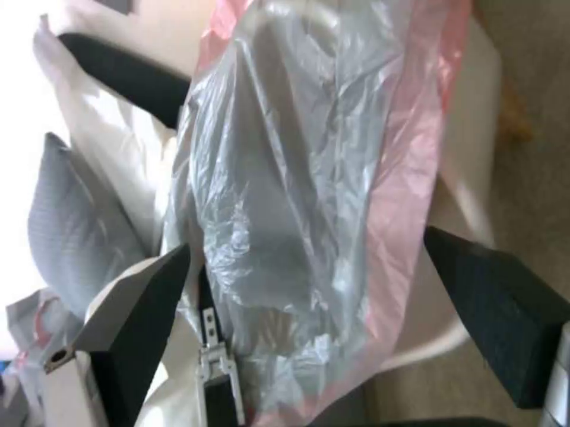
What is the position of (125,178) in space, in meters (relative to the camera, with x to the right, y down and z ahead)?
(-0.374, -0.061, 0.666)

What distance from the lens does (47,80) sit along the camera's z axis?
59.8 centimetres

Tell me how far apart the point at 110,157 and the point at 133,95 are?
129 millimetres

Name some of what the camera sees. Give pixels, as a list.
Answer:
- bag (285, 196)
- trash can (469, 178)

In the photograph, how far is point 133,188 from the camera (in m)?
0.67

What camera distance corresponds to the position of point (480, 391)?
0.48 meters

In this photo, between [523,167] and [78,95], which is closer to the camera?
[523,167]

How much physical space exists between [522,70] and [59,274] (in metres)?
0.95

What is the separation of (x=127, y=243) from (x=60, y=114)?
0.25 m

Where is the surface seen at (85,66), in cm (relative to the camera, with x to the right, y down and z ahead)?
(-46.4, -25.5, 65.9)

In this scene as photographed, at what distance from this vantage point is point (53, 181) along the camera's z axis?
58.8 centimetres

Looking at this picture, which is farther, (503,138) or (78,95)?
(78,95)

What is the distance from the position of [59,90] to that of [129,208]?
0.23 metres

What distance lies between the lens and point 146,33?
66.3 cm

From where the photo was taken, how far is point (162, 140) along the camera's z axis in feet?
2.21

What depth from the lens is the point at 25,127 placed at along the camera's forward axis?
2.230 feet

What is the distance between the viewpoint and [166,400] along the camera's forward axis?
458 mm

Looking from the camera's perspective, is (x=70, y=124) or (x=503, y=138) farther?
(x=70, y=124)
